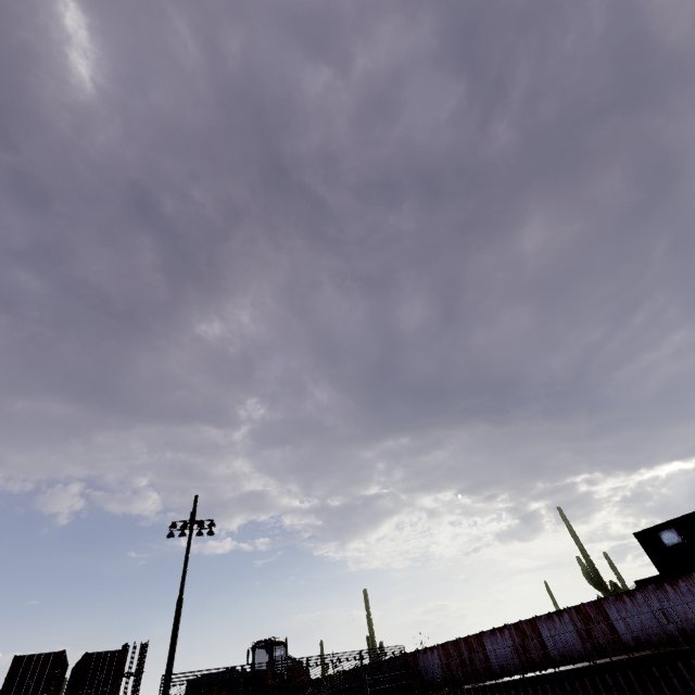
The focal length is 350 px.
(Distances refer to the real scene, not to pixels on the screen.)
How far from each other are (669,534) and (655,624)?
646 cm

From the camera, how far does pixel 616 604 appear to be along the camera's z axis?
17.8 metres

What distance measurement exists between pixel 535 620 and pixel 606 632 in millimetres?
3648

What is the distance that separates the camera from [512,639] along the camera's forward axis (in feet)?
68.6

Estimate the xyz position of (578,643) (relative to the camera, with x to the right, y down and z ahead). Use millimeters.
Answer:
(12264, 15727, 18469)

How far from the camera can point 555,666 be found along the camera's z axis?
18875mm

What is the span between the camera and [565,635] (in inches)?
749

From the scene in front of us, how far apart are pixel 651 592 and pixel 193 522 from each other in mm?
24729

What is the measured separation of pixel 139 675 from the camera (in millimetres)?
7891

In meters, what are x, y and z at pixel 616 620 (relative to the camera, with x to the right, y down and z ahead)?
(12.42, 12.62, 16.06)

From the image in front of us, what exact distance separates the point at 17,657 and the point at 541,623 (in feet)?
98.9

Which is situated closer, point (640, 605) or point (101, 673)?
point (640, 605)

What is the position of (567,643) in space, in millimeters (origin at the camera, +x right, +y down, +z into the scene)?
(11915, 16033, 18828)

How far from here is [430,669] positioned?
79.0ft

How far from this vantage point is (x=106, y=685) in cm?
2189

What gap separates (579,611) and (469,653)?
8.02 m

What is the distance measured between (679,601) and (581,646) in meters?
5.47

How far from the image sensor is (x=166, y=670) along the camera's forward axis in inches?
663

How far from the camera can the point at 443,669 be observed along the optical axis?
23.4 meters

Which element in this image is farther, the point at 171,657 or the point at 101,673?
the point at 101,673
